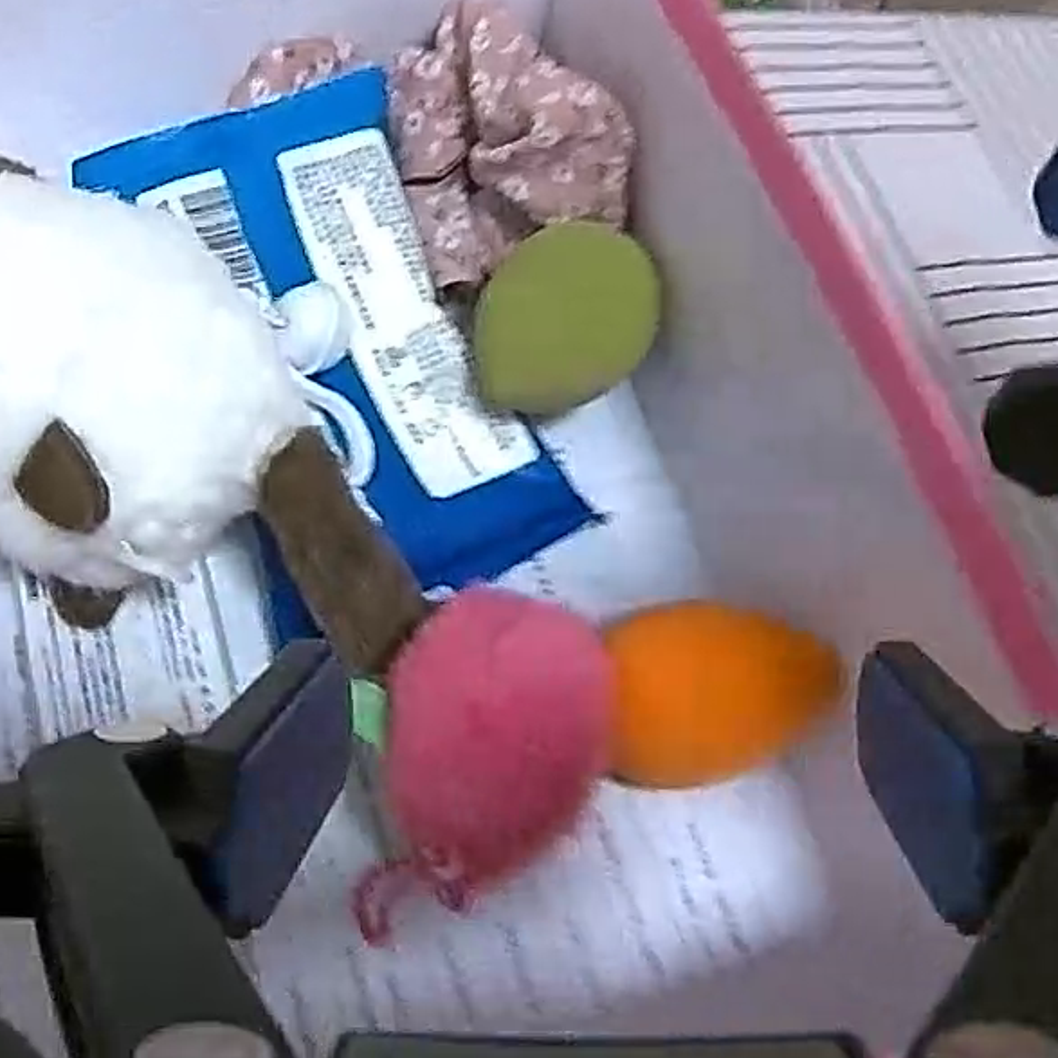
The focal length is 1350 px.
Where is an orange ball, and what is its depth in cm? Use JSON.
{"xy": [721, 687], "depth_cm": 26.9}
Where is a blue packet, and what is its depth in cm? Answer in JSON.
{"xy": [291, 190], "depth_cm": 31.5}
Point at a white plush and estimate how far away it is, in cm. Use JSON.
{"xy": [91, 312], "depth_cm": 23.4}
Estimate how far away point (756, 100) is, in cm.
27.4
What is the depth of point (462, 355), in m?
0.320
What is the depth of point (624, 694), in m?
0.269
